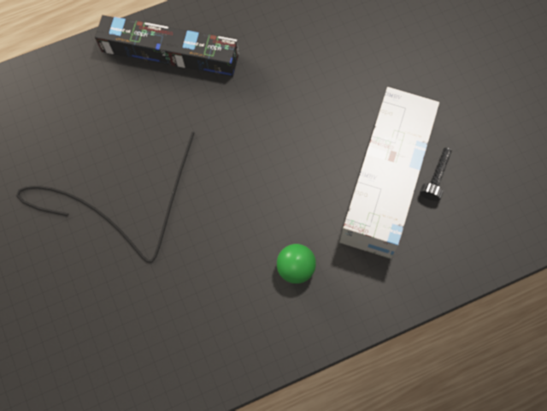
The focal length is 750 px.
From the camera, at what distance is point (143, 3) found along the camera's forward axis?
1.918m

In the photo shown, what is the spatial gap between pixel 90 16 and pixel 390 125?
1200 millimetres

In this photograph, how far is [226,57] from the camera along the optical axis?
1.013 meters

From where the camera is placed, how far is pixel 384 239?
0.902 meters

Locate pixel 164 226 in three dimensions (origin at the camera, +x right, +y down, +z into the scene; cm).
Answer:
(-14.2, 2.7, 98.3)

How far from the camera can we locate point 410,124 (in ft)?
3.106

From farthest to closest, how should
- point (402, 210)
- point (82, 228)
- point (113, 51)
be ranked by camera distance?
1. point (113, 51)
2. point (82, 228)
3. point (402, 210)

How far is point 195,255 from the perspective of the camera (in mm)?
974

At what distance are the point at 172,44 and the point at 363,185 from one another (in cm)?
32.9

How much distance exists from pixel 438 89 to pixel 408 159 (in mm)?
162

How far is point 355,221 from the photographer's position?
910mm

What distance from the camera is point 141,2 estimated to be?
1.919 meters

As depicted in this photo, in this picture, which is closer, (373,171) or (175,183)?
(373,171)

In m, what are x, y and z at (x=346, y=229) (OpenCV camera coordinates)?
(0.089, 0.029, 0.908)

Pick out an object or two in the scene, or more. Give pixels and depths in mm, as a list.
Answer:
- box [167, 45]: 1020 mm
- ball [296, 264]: 918 mm

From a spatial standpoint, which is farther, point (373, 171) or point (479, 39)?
point (479, 39)

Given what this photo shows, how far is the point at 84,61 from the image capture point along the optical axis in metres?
1.061

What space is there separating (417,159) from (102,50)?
0.469 m
